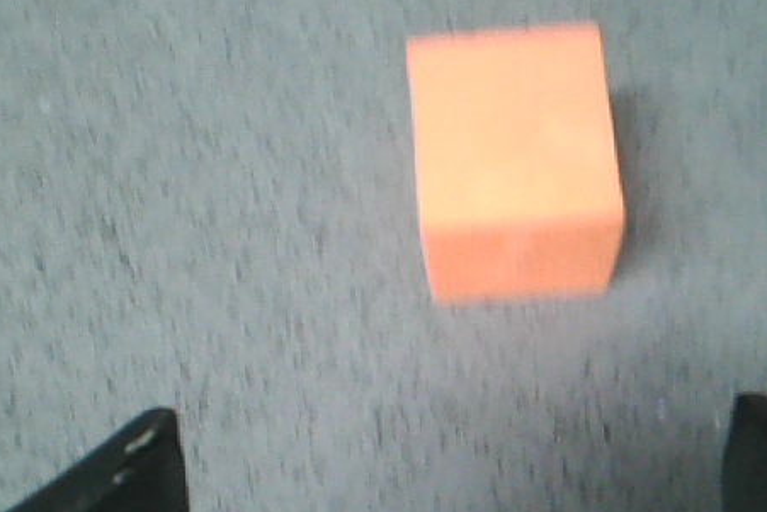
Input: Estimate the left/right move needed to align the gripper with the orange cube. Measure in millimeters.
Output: right: 15 mm
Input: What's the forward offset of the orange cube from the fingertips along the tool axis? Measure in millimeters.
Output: 128 mm
